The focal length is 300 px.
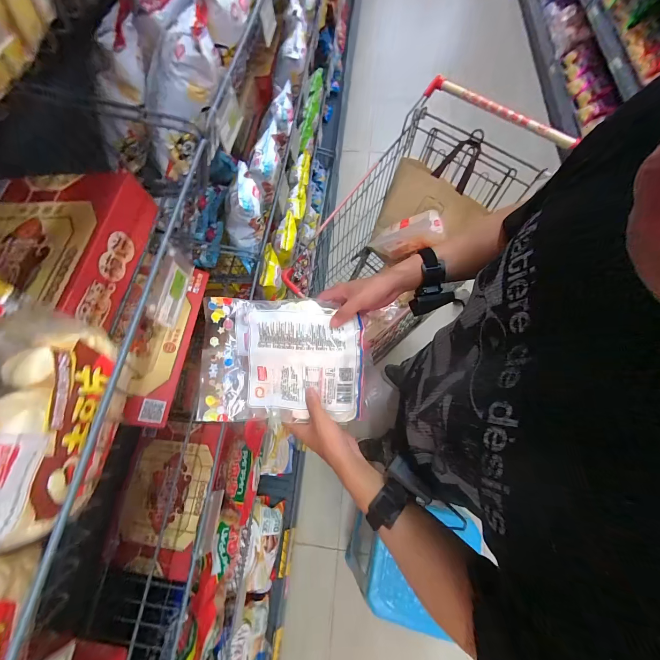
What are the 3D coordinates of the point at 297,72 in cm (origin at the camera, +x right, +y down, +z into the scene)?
(-10.3, -81.4, 94.3)

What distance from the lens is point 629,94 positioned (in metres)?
1.438

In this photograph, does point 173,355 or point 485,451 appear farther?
point 173,355

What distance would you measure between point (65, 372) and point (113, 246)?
0.847ft

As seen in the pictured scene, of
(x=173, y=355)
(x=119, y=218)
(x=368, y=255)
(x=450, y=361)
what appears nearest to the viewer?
(x=450, y=361)

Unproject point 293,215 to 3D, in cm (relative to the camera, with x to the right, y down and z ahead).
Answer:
(-13.1, -40.9, 106.6)

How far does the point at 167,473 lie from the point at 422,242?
3.488 ft

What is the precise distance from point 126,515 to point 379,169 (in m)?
1.282

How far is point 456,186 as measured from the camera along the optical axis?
0.982 metres

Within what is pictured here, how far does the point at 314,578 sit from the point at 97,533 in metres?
1.070

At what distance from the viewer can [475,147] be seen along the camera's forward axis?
0.890 metres

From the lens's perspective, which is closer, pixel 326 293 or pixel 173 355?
pixel 326 293

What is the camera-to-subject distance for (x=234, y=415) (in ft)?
1.524

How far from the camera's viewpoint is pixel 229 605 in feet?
3.166

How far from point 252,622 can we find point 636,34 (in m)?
2.934

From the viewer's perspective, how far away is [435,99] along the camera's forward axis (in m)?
0.929

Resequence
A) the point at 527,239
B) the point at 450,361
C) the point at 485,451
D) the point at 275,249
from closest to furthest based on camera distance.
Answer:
the point at 485,451, the point at 527,239, the point at 450,361, the point at 275,249

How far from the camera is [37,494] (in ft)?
0.808

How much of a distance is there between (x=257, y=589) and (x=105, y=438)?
40.88 inches

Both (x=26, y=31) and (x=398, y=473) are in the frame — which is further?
(x=398, y=473)

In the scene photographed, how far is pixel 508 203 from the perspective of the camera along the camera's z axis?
35.25 inches

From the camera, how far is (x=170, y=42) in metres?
0.420

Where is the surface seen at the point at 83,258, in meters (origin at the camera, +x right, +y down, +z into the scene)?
(-0.348, -0.101, 0.420)
